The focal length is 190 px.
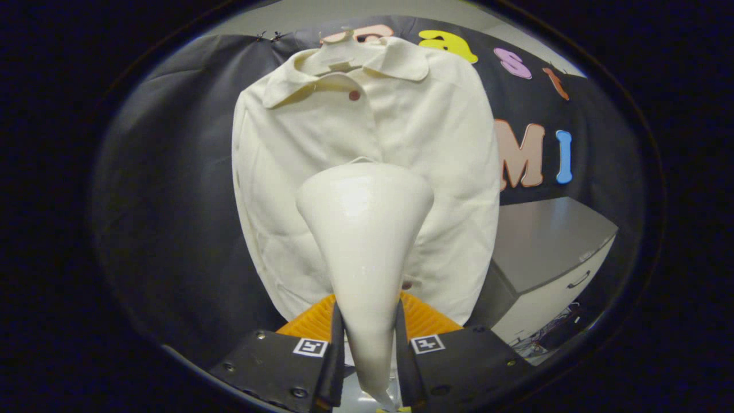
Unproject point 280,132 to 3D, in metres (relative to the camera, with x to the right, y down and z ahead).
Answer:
(-0.115, -0.112, 0.192)

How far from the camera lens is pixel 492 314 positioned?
0.717ft

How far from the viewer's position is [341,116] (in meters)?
0.184

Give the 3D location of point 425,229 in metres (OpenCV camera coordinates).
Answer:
(0.065, 0.027, 0.221)

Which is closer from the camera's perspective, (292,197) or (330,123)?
(330,123)

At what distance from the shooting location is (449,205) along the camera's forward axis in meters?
0.212

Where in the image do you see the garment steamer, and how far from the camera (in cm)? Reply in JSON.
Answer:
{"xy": [367, 241], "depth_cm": 10.9}

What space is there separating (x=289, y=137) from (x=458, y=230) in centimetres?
25.3

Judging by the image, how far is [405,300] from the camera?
11.5cm

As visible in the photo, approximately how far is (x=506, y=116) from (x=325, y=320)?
2.590ft

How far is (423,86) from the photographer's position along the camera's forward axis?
6.62 inches

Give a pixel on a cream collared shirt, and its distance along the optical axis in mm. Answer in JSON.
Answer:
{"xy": [321, 155], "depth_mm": 200}

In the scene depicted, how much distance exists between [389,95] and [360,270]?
209mm

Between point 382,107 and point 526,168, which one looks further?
point 526,168

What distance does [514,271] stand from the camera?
21.3cm

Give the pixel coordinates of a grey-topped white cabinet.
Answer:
[551, 253]

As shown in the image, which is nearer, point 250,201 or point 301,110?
point 301,110

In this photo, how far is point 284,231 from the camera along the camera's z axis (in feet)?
0.768

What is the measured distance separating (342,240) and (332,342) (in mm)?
70

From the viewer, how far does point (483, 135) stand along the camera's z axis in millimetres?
187
